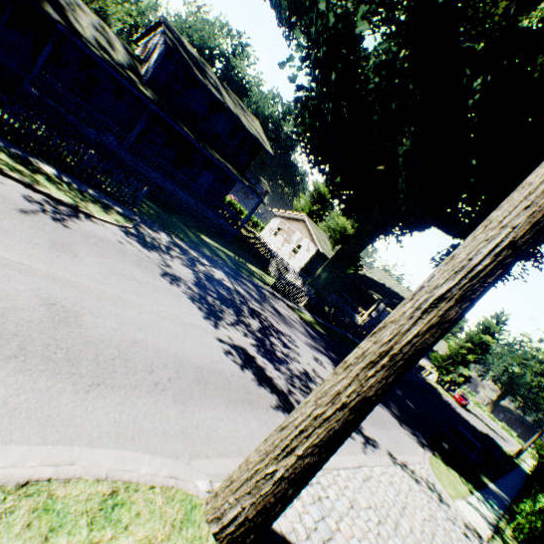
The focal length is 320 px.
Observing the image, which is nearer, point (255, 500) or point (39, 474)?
point (39, 474)

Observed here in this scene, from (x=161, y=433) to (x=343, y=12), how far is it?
19830 mm

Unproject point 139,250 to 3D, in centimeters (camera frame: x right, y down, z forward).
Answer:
(-463, -74, 1128)

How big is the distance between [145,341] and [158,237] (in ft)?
25.7

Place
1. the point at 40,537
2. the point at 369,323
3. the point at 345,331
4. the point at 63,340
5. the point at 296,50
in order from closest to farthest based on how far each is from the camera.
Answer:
the point at 40,537 → the point at 63,340 → the point at 296,50 → the point at 345,331 → the point at 369,323

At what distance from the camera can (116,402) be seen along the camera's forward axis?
202 inches

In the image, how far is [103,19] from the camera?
76197 mm

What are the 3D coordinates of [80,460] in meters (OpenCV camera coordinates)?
(-2.42, 2.39, 4.03)

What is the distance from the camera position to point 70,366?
16.9ft

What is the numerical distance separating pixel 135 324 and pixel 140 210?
33.1 ft

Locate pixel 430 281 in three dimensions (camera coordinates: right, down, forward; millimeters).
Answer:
(2005, 123, 3986)

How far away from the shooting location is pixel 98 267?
27.3 feet

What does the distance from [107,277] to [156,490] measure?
5537 millimetres

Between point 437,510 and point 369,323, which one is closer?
point 437,510

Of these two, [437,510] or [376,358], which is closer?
[376,358]

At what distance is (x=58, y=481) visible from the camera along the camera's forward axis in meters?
3.56

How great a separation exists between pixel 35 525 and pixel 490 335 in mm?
61238

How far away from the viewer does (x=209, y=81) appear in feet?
80.8

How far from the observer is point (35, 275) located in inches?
252

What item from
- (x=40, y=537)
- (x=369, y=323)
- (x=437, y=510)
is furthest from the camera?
(x=369, y=323)

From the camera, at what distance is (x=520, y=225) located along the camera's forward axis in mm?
3707

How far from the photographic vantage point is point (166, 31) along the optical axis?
22621 mm

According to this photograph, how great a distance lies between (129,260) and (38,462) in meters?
6.98
